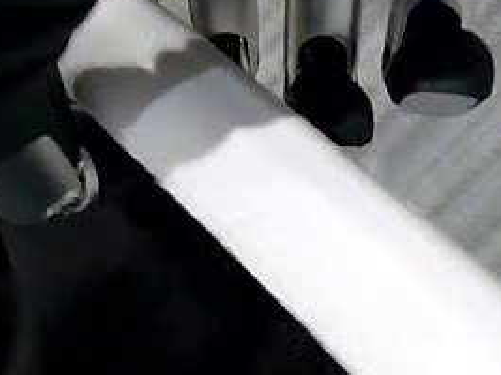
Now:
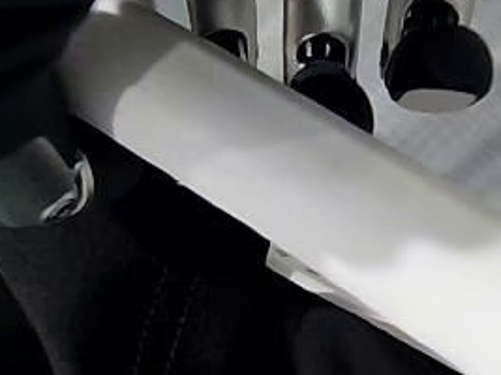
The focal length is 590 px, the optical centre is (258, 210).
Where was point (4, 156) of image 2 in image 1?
on the gripper
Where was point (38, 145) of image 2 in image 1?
on the gripper
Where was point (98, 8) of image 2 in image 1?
on the gripper
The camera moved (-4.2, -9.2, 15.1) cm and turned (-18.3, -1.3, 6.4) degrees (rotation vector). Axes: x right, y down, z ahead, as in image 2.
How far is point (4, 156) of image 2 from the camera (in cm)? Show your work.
Same point in image 1: it moves with the camera, so can't triangulate
Depth ≈ 8.3 cm
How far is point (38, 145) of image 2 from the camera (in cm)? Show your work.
Same point in image 1: it moves with the camera, so can't triangulate
Depth ≈ 8.7 cm
